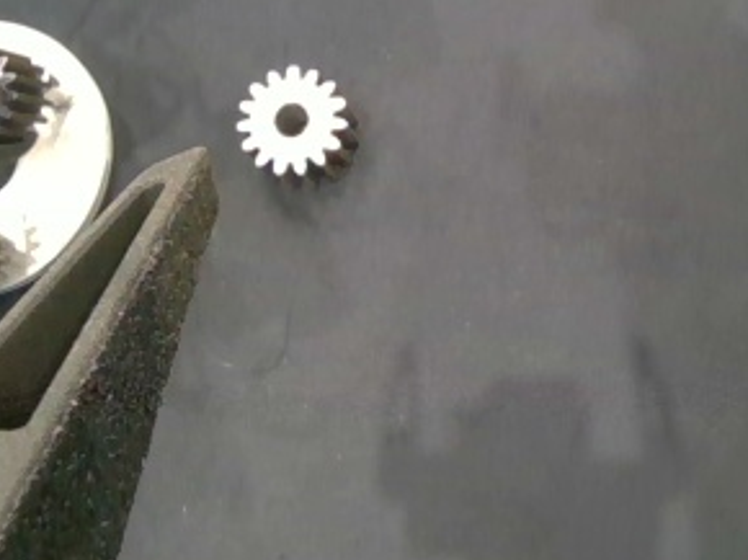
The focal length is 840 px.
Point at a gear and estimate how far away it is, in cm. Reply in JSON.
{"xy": [297, 122], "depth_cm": 38.8}
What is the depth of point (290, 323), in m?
0.39
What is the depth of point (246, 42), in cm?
41.3
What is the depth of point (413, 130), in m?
0.40
